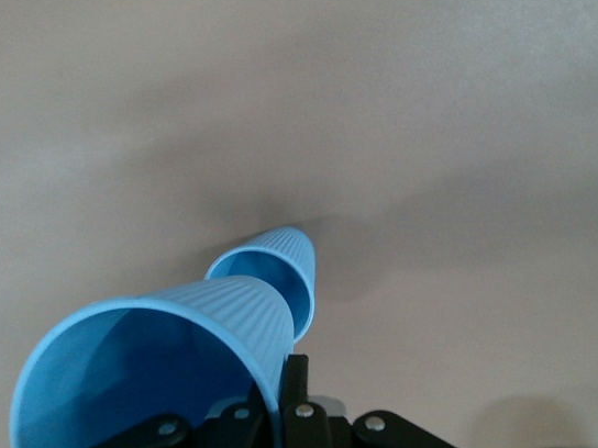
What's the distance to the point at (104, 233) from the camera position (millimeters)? 435 millimeters or so.
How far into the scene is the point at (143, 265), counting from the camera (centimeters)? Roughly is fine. Somewhere near 44 centimeters.
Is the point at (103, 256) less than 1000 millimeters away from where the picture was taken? Yes.
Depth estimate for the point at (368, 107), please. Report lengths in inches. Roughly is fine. That's 14 inches.
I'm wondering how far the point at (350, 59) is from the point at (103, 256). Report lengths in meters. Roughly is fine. 0.31 meters
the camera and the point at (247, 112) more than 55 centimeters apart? No.
